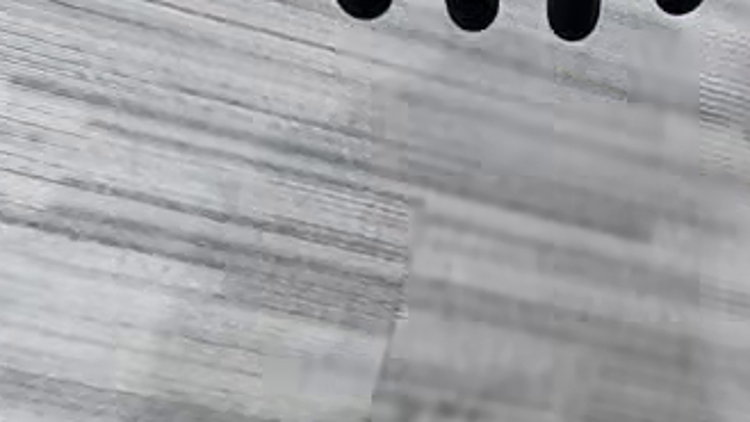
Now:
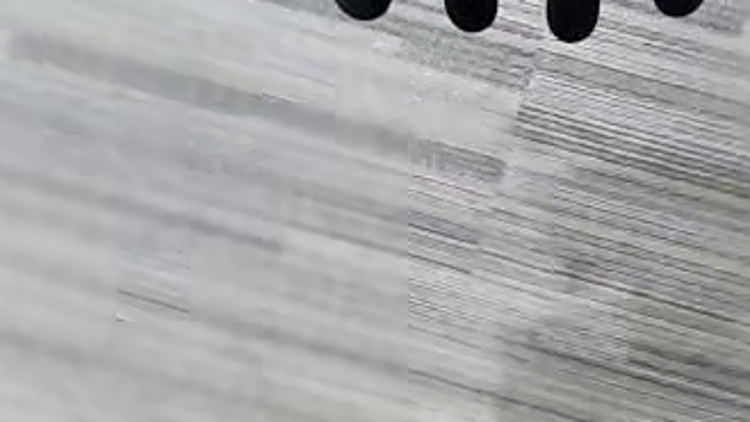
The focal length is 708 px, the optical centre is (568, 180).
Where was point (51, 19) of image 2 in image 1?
out of view
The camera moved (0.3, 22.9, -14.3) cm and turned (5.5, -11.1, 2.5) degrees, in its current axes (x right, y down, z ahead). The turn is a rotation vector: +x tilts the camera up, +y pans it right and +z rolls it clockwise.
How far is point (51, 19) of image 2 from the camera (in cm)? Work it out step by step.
Same point in image 1: out of view, so can't triangulate
Depth ≈ 75.4 cm
